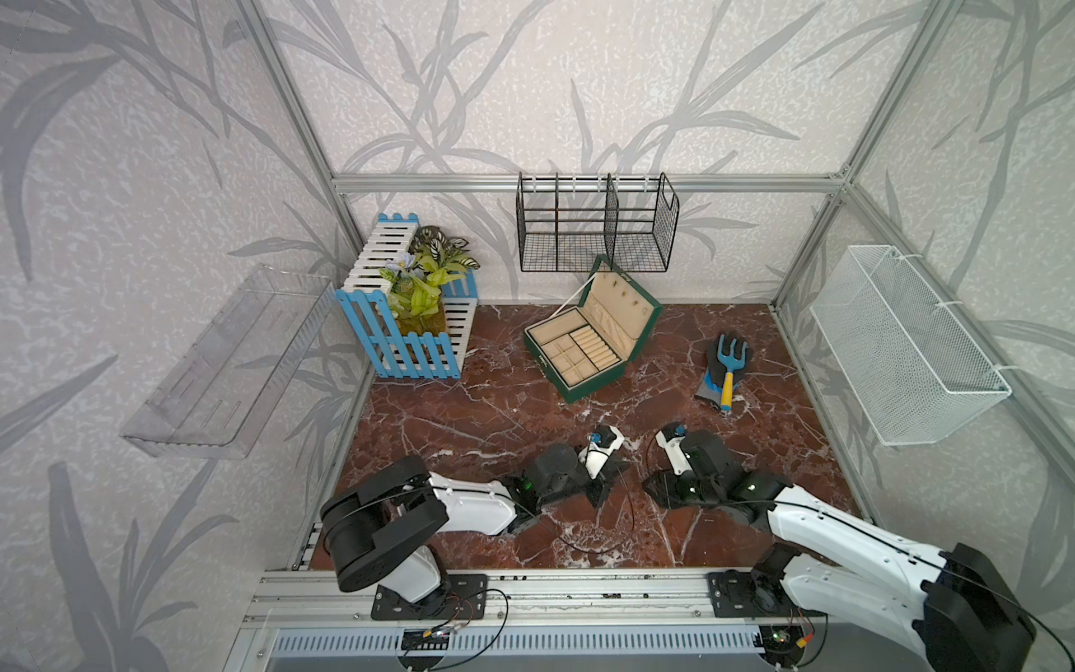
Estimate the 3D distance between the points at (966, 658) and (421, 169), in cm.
115.1
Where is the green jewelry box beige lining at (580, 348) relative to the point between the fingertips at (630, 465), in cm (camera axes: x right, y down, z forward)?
-8.8, -21.8, 25.5
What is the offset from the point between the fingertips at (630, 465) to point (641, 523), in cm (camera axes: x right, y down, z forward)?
2.8, 13.2, 4.0
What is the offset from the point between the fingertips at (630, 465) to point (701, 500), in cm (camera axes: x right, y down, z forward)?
10.4, 2.9, -9.9
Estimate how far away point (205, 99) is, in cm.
65.4
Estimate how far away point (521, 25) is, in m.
0.754
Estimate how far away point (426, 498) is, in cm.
49.1
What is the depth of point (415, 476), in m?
0.483
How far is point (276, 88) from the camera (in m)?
0.789
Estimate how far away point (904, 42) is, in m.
0.770
